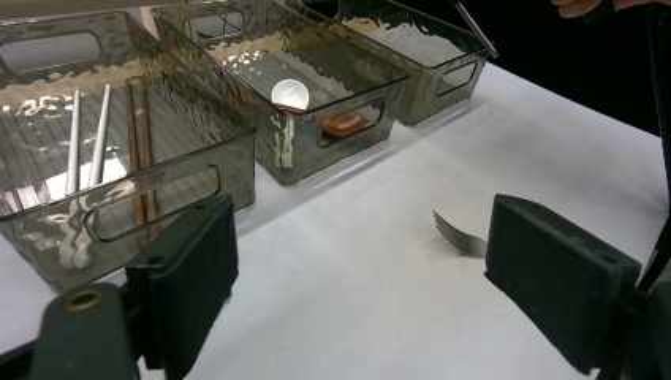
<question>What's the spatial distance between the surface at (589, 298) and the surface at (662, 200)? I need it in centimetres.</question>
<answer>~44.4cm</answer>
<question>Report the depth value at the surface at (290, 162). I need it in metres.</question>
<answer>~0.296m</answer>
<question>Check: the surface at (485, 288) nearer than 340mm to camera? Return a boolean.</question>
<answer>true</answer>
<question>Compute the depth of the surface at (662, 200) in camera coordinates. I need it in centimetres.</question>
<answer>~38.0cm</answer>
